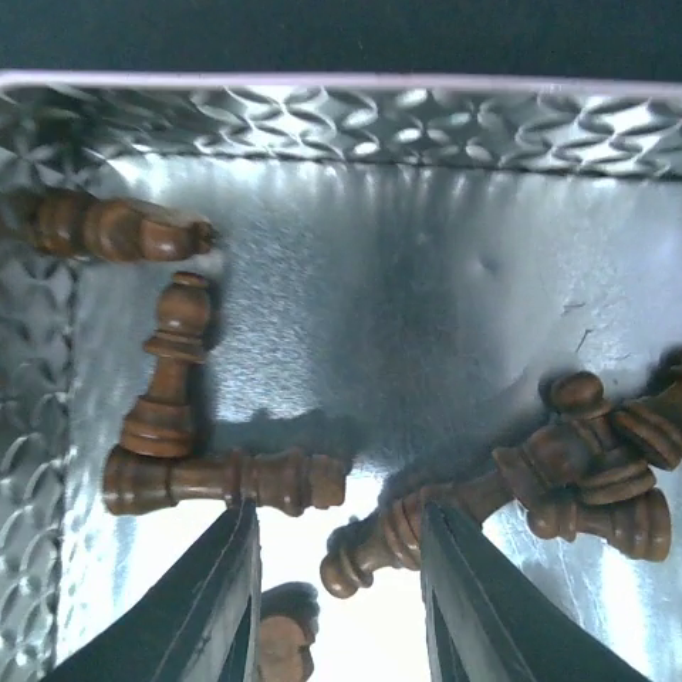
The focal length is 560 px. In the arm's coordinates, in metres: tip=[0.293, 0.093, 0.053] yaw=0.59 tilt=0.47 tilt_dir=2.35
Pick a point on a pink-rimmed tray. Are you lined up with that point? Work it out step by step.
Pink-rimmed tray: pixel (301, 80)
Going straight down, the gripper lands at: (353, 488)
Error right in the picture ~ -0.006 m
Error up in the picture ~ 0.076 m
Picture right, in the arm's axes = (cos(yaw), sin(yaw)) = (cos(0.59), sin(0.59)) = (0.831, 0.556)
Picture up, in the arm's axes = (-sin(yaw), cos(yaw)) = (-0.556, 0.831)
Move = error right * picture right + error up * picture up = -0.006 * (0.831, 0.556) + 0.076 * (-0.556, 0.831) = (-0.047, 0.060) m
New position = tip + move = (0.293, 0.093) + (-0.047, 0.060) = (0.246, 0.153) m
Distance to move = sqrt((-0.047)**2 + 0.060**2) = 0.076 m
Lined up (within 0.02 m)? 0.076 >= 0.02, so no
